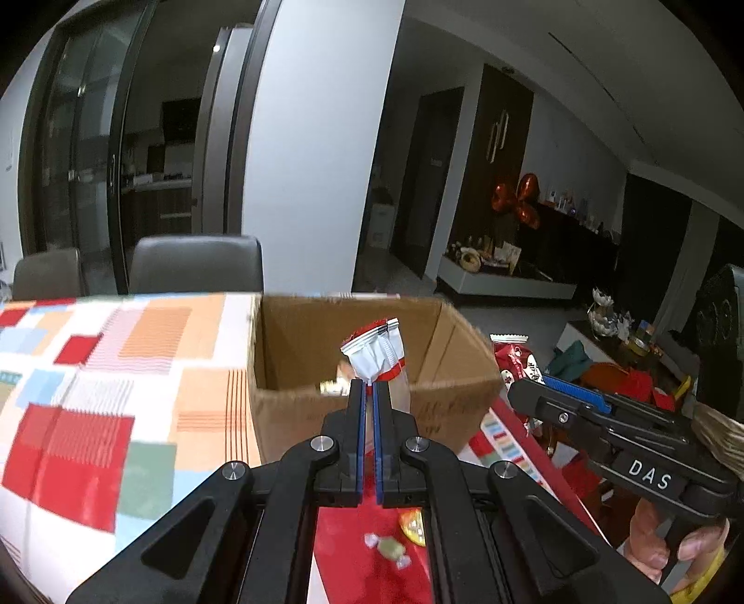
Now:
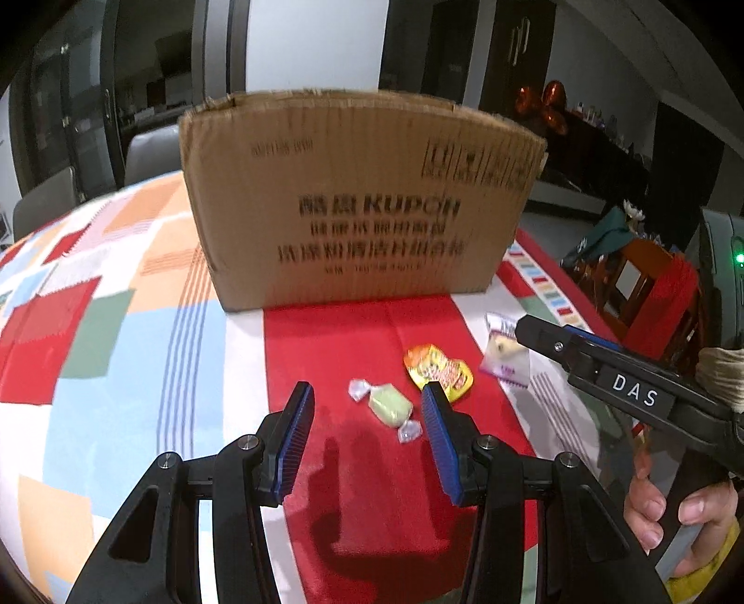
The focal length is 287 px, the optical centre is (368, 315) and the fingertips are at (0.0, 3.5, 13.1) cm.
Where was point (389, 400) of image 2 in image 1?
[390, 546]
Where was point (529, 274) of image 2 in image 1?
[491, 432]
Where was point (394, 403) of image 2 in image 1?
[393, 547]
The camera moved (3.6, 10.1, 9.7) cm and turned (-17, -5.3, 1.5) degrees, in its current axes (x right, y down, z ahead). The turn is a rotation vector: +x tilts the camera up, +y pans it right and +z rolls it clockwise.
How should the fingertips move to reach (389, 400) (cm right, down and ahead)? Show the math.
In image 1: (390, 546)
Lens distortion: too large to triangulate
Depth ≈ 16.2 cm
Right of the camera ≈ 1.2 cm
Down from the camera ≈ 5.0 cm
Offset = (right, down, depth) - fingertips = (1.2, 5.0, 16.2) - (0.0, 3.5, 13.1) = (1.2, 1.5, 3.1) cm
If I closed now, would that point be between the fingertips? no
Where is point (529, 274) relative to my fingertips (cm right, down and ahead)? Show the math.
In image 1: (491, 432)
Lens distortion: too large to triangulate
Depth ≈ 28.8 cm
Right of the camera ≈ 18.5 cm
Down from the camera ≈ -4.7 cm
Offset = (right, down, depth) - fingertips = (18.5, -4.7, 28.8) - (0.0, 3.5, 13.1) = (18.5, -8.2, 15.7) cm
If I closed now, would that point be between the fingertips? no
